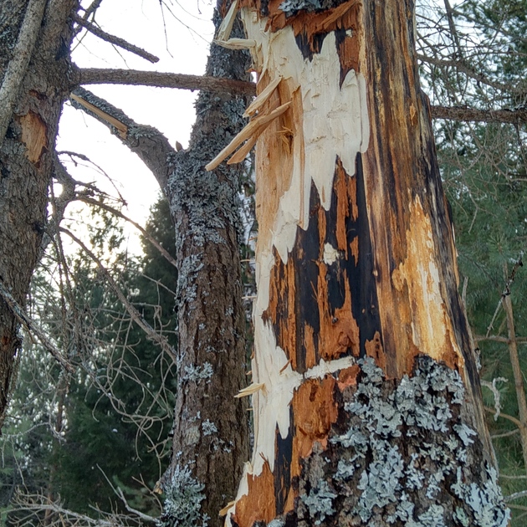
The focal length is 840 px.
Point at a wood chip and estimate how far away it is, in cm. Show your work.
Location: (248, 134)
Opposite edges: (205, 168), (289, 101)
Span in the image = √((289 - 205)² + (168 - 101)²) = 107 px
Real span ≈ 12.6 cm
Distance = focal length × real span / span in the image = 840 × 12.6 / 107 = 98.9 cm
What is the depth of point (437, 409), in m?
0.842
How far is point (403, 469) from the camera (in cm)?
81.4
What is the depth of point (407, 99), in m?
0.958
